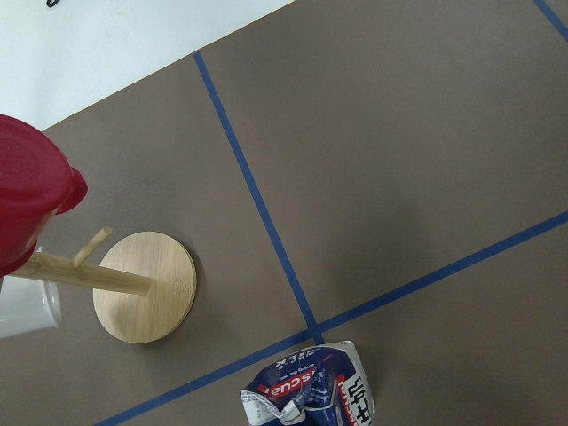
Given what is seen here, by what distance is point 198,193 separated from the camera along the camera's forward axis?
1.661ft

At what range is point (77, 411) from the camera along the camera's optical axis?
1.532 feet

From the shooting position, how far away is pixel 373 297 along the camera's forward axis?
1.424 feet

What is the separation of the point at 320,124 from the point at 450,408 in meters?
0.33

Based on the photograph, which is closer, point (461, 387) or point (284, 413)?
point (284, 413)

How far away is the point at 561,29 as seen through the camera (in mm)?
468

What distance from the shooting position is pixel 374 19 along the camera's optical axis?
0.52 meters

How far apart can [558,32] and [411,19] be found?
0.17 metres

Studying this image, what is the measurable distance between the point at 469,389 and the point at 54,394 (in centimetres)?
45.4

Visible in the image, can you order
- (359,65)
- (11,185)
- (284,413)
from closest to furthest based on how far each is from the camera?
(11,185) → (284,413) → (359,65)

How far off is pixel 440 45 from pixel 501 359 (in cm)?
35.6

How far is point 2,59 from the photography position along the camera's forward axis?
758 millimetres

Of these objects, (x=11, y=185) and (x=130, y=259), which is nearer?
(x=11, y=185)

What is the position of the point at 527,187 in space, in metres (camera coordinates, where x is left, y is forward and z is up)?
(-0.254, 0.431, 0.029)

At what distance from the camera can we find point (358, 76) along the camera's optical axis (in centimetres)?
50.4

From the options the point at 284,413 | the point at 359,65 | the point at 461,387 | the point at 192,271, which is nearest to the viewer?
the point at 284,413

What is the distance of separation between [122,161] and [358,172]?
0.31 meters

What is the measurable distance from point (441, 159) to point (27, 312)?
0.44 m

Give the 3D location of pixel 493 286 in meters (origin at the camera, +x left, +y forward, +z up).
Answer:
(-0.210, 0.413, -0.071)

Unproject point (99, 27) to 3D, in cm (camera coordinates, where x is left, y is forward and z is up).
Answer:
(32.7, 73.0, 33.3)

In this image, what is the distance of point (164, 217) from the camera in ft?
1.66

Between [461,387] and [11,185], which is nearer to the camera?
[11,185]

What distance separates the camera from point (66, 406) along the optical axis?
47.1 cm
